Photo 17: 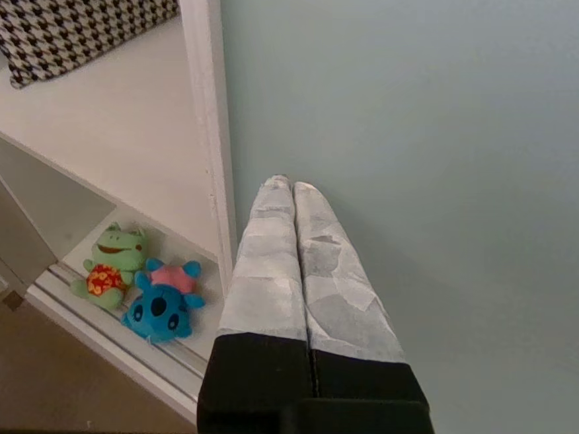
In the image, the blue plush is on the left.
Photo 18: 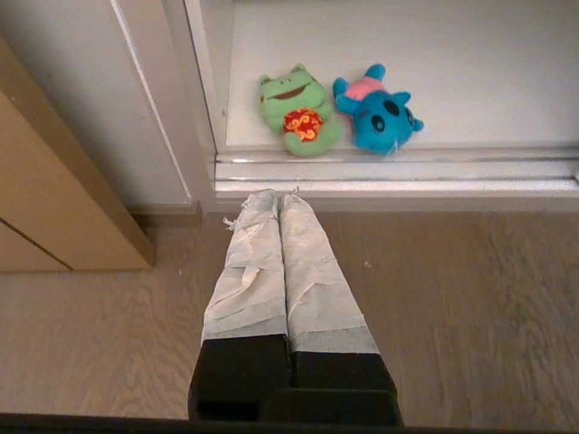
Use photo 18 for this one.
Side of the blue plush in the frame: right.
